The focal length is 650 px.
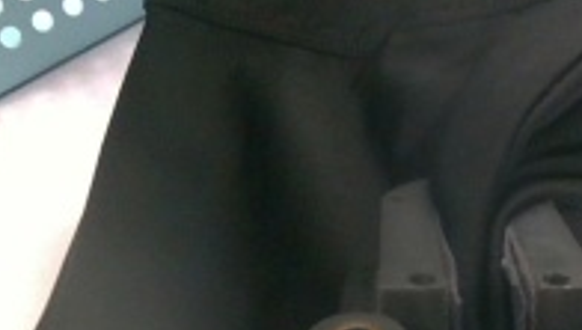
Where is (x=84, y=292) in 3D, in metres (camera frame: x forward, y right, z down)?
(0.180, -0.053, 0.034)

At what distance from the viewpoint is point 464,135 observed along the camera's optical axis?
4.51 inches

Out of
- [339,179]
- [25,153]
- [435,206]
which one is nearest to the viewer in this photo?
[435,206]

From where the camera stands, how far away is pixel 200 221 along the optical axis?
175mm

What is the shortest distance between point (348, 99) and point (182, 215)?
5.3cm

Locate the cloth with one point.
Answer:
[399,66]

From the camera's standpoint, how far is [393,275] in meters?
0.081

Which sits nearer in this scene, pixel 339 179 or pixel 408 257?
pixel 408 257

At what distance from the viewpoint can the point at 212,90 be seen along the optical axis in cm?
18.5

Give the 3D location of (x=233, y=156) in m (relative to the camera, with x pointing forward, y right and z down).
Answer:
(0.178, -0.015, -0.002)

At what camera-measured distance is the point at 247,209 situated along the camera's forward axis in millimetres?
173

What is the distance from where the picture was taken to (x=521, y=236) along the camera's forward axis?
0.088m

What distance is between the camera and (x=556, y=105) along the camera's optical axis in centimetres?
10.7

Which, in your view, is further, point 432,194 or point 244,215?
point 244,215

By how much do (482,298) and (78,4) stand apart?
0.270 m

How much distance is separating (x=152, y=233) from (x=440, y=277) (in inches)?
4.44

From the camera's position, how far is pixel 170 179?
18.0cm

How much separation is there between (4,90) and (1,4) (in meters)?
0.039
